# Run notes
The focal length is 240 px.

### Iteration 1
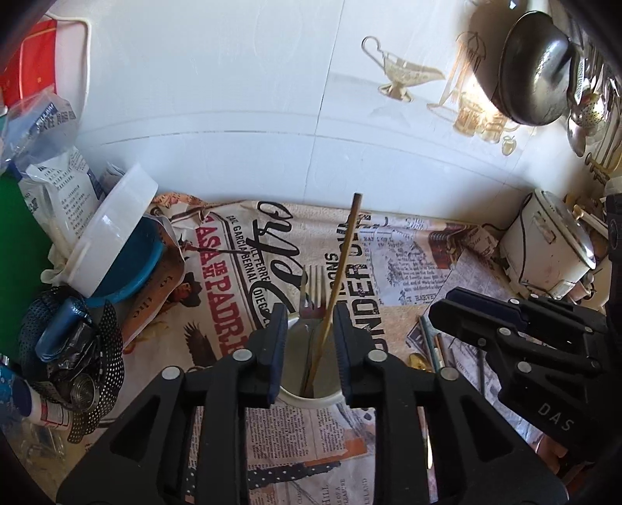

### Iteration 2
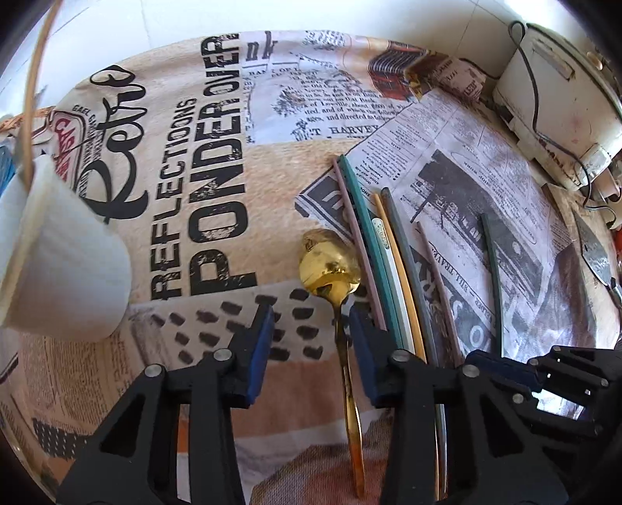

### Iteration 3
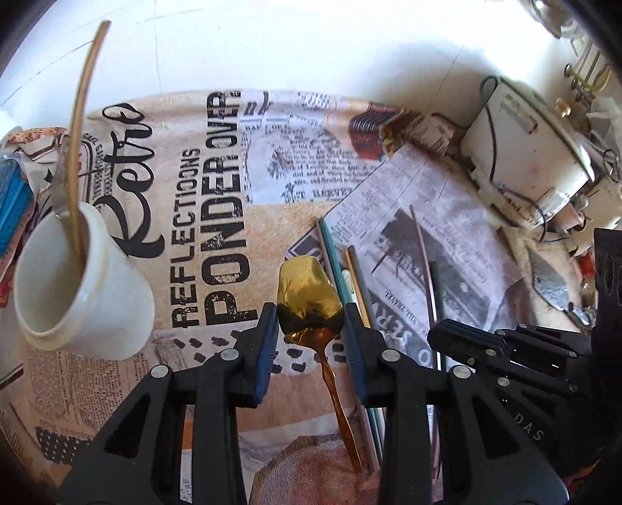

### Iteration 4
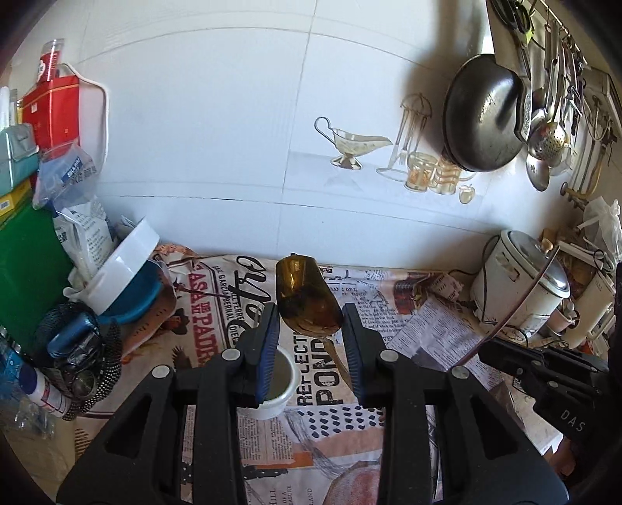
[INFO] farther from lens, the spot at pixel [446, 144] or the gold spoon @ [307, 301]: spot at pixel [446, 144]
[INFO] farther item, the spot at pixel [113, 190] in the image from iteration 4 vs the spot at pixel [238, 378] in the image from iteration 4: spot at pixel [113, 190] in the image from iteration 4
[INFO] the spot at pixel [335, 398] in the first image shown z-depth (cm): 17.0
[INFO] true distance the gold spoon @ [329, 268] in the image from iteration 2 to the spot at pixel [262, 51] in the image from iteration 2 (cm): 25.5
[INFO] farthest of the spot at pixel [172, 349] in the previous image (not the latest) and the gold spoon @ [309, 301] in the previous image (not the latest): spot at pixel [172, 349] in the previous image (not the latest)
